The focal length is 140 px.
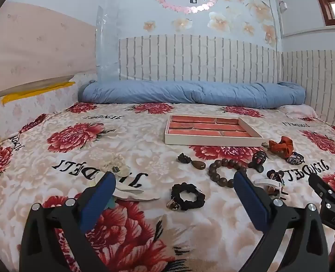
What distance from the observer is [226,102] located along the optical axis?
0.942 meters

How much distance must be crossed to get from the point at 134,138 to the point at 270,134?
0.551m

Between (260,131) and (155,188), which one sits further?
(260,131)

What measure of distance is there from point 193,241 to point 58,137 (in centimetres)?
59.4

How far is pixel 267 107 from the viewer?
0.912 metres

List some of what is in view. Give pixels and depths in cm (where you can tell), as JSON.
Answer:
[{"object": "wooden bead bracelet", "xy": [225, 171]}, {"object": "shallow white tray", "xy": [211, 141], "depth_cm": 41.9}, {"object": "brick-pattern wall panel", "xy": [197, 57], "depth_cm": 121.7}, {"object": "rolled blue quilt", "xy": [192, 94], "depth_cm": 95.7}, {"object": "black scrunchie", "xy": [188, 196], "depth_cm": 25.0}]

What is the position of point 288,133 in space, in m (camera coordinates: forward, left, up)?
(0.496, -0.568, 0.007)

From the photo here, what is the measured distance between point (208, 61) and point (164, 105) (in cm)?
73.6

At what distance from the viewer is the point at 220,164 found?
1.080 feet

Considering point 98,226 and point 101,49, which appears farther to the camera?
point 101,49

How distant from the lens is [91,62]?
1123 millimetres

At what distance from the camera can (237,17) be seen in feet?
3.193

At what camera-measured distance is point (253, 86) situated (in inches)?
38.19

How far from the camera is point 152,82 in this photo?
1069 millimetres

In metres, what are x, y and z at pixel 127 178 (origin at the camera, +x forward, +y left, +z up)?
(0.294, 0.088, -0.093)

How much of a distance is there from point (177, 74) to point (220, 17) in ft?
2.606

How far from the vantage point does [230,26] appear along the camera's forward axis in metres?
1.030

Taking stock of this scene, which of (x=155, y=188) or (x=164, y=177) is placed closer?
(x=155, y=188)
